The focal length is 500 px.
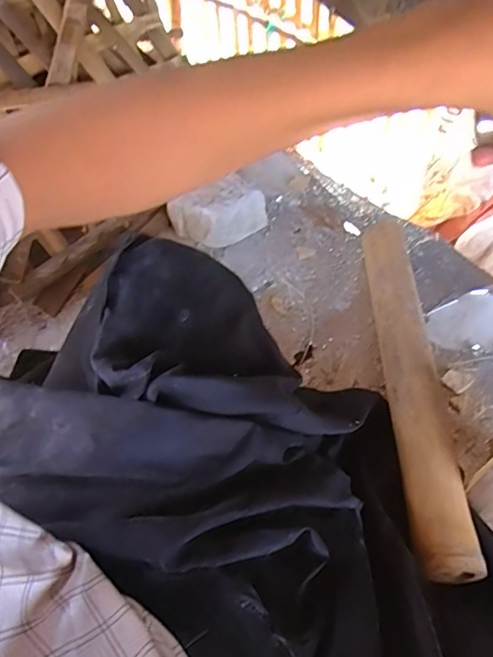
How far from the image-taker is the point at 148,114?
0.268m

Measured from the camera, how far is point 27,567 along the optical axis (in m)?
0.374

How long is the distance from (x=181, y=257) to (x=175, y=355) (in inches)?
6.57

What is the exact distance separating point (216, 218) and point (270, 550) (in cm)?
52.4

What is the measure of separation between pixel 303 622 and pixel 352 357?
40.6 cm

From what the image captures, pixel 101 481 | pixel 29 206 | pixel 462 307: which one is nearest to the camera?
pixel 29 206

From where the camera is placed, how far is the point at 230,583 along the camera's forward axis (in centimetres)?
42.2

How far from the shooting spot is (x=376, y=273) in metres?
0.772

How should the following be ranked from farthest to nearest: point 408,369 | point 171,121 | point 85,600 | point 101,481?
point 408,369 → point 101,481 → point 85,600 → point 171,121

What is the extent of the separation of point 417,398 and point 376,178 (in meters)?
1.452

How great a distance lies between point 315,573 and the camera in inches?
17.67

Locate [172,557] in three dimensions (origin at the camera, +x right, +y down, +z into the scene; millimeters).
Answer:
(-63, 194, 424)

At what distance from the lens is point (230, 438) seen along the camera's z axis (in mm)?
492

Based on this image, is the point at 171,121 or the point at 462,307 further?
the point at 462,307

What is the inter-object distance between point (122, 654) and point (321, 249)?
2.168 feet

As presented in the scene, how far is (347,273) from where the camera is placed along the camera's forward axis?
2.739 feet

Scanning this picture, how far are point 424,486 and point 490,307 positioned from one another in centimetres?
36.0

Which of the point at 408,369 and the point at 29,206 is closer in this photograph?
the point at 29,206

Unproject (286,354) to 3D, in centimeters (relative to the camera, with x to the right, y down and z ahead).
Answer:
(6.0, 3.9, 74.6)

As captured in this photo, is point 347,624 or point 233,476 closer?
point 347,624

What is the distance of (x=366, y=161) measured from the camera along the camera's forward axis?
190.1 cm

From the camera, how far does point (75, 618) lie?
37.8 cm

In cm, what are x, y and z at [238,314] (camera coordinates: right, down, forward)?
(-1.0, -1.8, 62.4)
